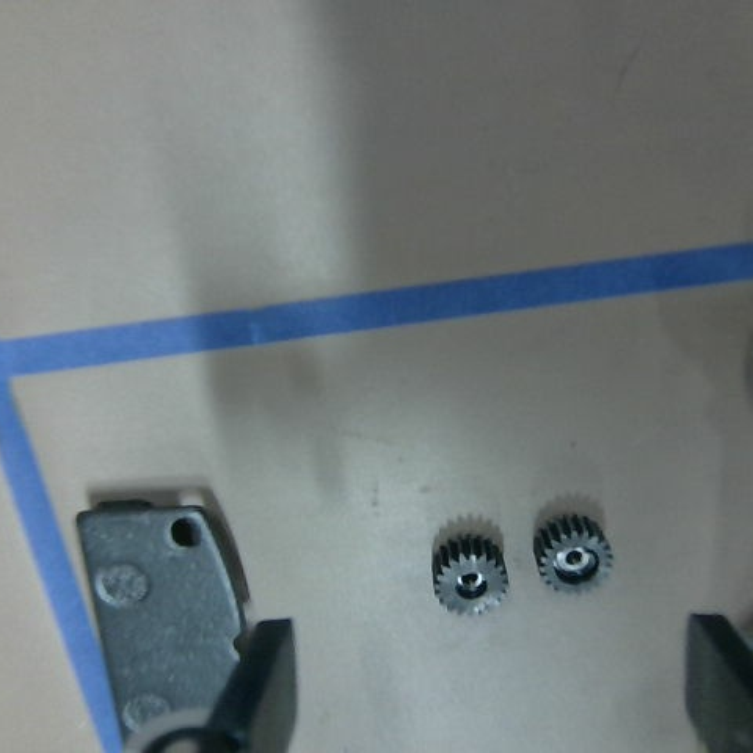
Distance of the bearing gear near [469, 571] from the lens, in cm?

I'd estimate 21.0 centimetres.

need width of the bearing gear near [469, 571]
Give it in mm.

About 21 millimetres.

